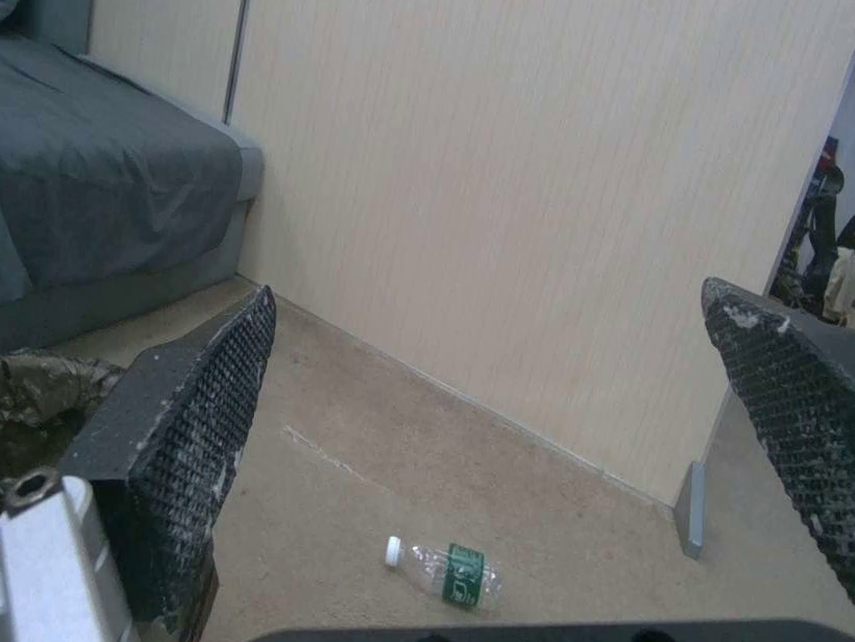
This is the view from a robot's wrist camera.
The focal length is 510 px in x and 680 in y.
Q: How long is it, the bottle located at (457, 574) (mm)?
A: 193 mm
